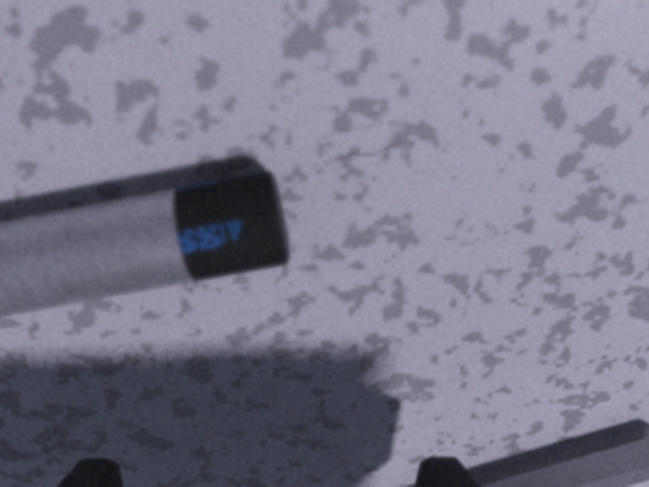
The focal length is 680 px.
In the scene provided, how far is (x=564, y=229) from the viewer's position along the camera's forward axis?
0.086 meters

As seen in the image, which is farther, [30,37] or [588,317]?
[588,317]

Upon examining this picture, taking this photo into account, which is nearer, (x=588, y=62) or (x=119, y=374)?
(x=588, y=62)

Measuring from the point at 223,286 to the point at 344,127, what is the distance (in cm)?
2.6

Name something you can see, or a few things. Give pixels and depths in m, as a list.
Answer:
- battery (80,254): 0.069 m

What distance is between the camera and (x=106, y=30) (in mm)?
65

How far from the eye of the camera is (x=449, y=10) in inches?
2.66

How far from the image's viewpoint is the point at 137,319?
0.289ft

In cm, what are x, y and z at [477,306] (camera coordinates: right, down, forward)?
(2.1, 0.9, 9.3)

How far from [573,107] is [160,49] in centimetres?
4.5

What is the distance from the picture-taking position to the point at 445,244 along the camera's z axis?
0.086m

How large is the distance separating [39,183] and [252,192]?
2.5 cm

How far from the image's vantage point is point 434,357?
0.098 metres

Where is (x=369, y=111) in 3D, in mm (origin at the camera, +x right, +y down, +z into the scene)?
(5, -14, 73)

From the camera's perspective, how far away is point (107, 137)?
0.236 ft

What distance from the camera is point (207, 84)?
0.070 m
